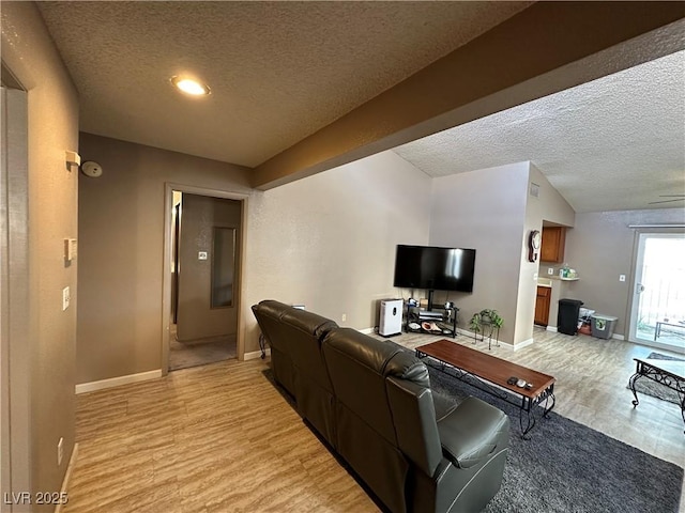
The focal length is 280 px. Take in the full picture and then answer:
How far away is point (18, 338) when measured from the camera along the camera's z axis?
1.08 m

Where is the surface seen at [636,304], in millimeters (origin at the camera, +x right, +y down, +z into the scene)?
(5588, 906, 5379)

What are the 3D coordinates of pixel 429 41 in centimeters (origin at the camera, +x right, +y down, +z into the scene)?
(38, -93, 122)

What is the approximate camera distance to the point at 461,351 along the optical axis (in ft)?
10.9

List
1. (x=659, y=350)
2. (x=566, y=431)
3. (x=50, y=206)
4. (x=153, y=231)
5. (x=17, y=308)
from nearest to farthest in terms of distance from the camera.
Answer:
(x=17, y=308) → (x=50, y=206) → (x=566, y=431) → (x=153, y=231) → (x=659, y=350)

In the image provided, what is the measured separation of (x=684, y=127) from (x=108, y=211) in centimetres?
589

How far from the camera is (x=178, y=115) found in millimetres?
2121

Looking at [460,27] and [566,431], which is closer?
[460,27]

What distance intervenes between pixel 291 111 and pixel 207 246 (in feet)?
10.0

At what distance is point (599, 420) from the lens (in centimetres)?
274

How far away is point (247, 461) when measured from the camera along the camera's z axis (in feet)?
6.50

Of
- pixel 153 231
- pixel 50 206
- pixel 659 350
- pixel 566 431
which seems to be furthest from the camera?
pixel 659 350

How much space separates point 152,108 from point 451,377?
12.9ft

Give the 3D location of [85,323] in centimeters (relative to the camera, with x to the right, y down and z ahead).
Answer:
(-245, 64, 270)

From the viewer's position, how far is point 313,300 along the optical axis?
168 inches

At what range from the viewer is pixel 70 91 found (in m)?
1.59

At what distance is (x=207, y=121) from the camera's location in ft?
7.19

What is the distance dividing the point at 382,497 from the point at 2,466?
1.70m

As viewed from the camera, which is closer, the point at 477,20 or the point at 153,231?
the point at 477,20

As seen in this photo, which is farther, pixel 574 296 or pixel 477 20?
pixel 574 296

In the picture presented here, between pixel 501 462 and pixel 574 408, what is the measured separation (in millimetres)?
1891

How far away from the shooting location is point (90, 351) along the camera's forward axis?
2.74 meters

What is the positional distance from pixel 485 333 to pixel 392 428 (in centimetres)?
415
